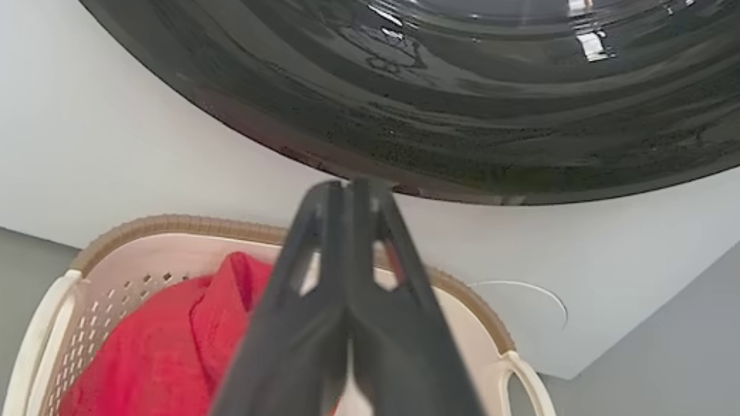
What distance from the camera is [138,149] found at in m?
0.44

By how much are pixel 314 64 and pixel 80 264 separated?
170 millimetres

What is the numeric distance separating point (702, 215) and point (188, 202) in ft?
1.10

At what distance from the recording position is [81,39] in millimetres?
374

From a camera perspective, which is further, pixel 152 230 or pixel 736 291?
pixel 736 291

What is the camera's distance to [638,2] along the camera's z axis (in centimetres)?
34.3

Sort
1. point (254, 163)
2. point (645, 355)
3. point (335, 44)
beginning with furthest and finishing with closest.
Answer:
1. point (645, 355)
2. point (254, 163)
3. point (335, 44)

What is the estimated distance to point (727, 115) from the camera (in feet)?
1.13

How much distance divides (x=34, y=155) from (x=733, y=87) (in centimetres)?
41.0

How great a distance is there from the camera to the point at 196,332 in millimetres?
389

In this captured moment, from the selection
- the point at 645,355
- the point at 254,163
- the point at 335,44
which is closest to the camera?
the point at 335,44

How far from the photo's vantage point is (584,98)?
13.87 inches

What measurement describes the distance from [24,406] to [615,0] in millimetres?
347

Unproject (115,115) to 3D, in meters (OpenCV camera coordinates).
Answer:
(-0.153, -0.055, 0.418)

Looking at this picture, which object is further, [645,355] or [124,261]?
[645,355]

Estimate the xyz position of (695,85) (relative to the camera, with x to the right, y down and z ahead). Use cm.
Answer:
(16.1, -5.9, 33.9)

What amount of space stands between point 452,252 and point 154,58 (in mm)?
248

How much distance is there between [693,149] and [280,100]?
0.21 meters

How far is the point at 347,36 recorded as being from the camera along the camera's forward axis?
343 millimetres

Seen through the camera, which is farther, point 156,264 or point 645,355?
point 645,355

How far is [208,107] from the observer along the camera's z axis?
1.225 ft

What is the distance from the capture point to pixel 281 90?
35.9cm

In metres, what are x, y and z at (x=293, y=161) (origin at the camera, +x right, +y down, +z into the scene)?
(-0.047, -0.029, 0.438)
